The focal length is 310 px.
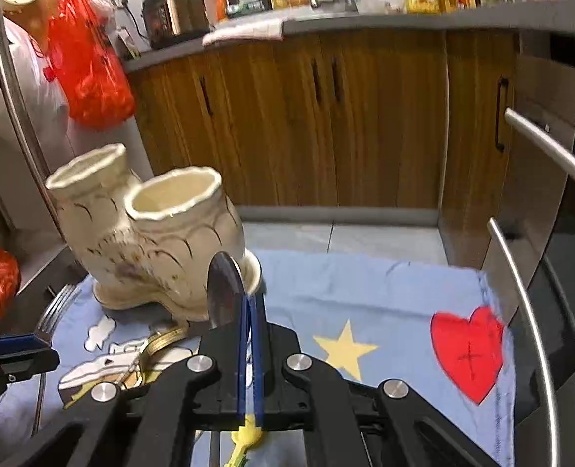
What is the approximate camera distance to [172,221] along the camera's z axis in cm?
19.8

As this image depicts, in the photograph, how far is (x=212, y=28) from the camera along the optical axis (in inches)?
45.09

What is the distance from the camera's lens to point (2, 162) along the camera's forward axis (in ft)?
1.789

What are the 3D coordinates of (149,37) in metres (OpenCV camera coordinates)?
(-0.535, -0.807, 0.965)

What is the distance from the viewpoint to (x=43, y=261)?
0.454 m

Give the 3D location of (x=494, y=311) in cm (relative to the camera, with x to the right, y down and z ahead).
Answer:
(18.9, 6.8, 22.2)

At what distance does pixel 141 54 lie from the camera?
100.1cm

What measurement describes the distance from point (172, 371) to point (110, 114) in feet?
3.379

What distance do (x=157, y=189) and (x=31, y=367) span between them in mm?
180

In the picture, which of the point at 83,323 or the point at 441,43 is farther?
the point at 441,43

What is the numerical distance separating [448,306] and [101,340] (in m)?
0.325

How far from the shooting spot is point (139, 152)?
1165mm

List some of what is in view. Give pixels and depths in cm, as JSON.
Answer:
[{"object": "gold utensil", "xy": [161, 341], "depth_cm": 23.5}, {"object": "holder", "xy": [159, 242], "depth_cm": 20.5}, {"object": "silver spoon", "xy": [223, 291], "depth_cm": 13.0}]

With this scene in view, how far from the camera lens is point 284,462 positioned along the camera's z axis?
0.505ft

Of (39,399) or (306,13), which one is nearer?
(39,399)

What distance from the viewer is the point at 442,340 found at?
211 millimetres

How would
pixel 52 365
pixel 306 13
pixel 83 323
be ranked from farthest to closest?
1. pixel 306 13
2. pixel 83 323
3. pixel 52 365

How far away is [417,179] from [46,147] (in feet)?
3.961
